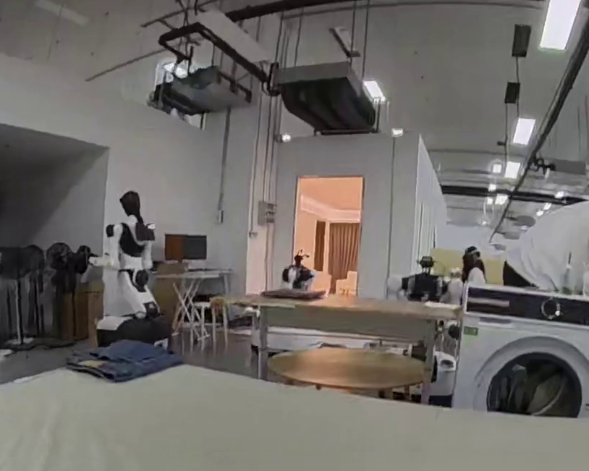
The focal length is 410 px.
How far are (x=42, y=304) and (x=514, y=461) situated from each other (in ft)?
16.882

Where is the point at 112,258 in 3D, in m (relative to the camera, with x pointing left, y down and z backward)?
(1.698, 0.133, -3.677)

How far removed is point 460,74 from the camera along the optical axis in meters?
7.623

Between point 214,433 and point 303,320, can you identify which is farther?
point 303,320

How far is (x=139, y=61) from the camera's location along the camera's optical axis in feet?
18.941

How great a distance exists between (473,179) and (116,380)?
8727 millimetres

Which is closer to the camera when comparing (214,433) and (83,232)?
(214,433)

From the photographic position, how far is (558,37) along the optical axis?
339.6cm

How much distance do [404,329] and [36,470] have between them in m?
1.293

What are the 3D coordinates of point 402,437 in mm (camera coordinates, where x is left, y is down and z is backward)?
(-191, 354, -649)

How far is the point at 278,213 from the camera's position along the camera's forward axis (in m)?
6.974

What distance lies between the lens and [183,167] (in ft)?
20.268

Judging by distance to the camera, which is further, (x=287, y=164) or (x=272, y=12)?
(x=287, y=164)

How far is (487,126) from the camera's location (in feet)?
26.710

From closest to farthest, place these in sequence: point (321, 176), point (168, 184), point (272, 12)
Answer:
point (272, 12)
point (168, 184)
point (321, 176)

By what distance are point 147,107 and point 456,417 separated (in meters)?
5.833

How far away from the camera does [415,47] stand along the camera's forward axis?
700.0cm

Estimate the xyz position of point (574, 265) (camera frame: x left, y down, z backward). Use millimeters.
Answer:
(-1179, 58, -1494)

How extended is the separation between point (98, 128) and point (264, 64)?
104.86 inches

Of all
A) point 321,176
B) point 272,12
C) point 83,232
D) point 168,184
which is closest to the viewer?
point 272,12

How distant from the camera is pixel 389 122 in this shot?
8.942 meters

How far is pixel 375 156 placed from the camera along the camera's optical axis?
255.20 inches

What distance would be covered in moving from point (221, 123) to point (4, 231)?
12.715ft
